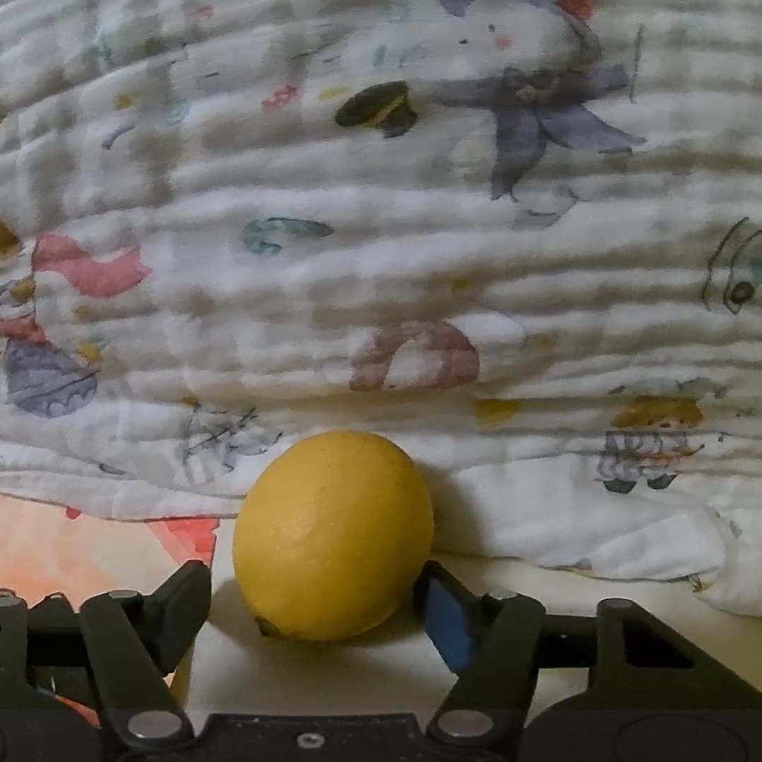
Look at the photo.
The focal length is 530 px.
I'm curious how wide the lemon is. 5.0 centimeters.
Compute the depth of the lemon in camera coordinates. 12.0 centimeters.
